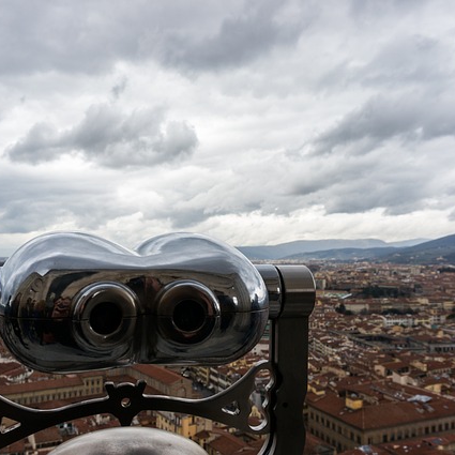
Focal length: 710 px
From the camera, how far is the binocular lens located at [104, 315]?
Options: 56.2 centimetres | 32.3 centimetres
56.2 centimetres
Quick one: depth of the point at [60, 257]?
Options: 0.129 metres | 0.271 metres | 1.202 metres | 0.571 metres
0.571 metres
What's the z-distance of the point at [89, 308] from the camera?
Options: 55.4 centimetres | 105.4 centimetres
55.4 centimetres
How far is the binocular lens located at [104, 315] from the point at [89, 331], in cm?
1.7 centimetres
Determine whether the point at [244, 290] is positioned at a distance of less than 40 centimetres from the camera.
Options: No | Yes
No
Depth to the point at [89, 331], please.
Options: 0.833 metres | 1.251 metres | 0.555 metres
0.555 metres
